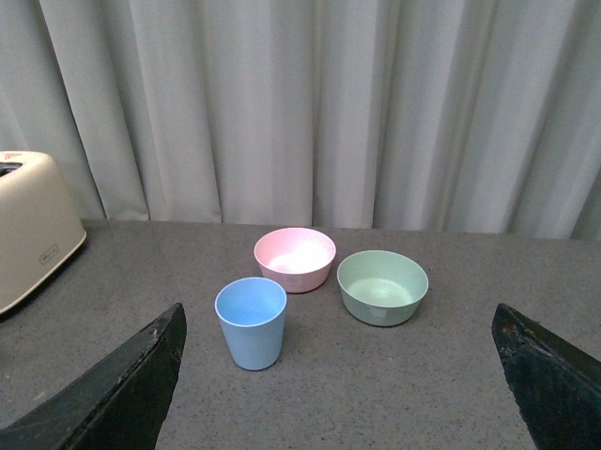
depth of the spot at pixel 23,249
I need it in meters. About 0.508 meters.
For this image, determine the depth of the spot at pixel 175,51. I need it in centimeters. About 54.3 centimeters.
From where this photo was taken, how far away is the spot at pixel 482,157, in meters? About 0.650 meters.
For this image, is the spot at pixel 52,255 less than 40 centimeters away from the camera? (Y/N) N.
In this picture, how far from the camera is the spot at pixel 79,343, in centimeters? About 46.0 centimeters.
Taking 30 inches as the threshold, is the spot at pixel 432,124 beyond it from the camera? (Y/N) N.
